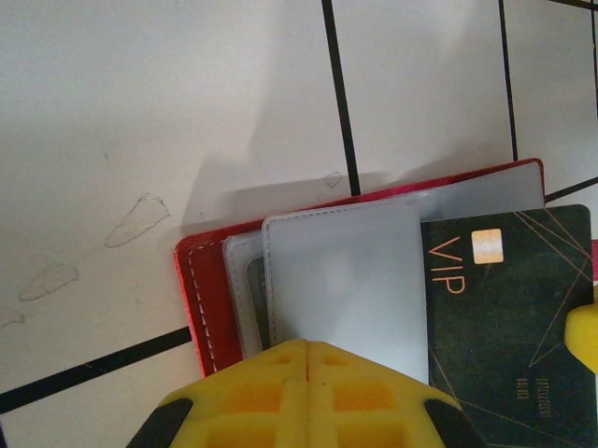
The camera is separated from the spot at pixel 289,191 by 0.104 m.
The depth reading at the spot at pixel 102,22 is 0.078 m.
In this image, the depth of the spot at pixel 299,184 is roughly 0.106 m.
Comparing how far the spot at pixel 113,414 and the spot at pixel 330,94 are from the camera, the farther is the spot at pixel 330,94.
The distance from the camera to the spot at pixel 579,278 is 0.109 m.
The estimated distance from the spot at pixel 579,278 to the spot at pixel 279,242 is 0.091 m.
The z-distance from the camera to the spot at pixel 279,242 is 0.090 m.
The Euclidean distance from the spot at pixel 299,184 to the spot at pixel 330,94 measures 0.030 m.
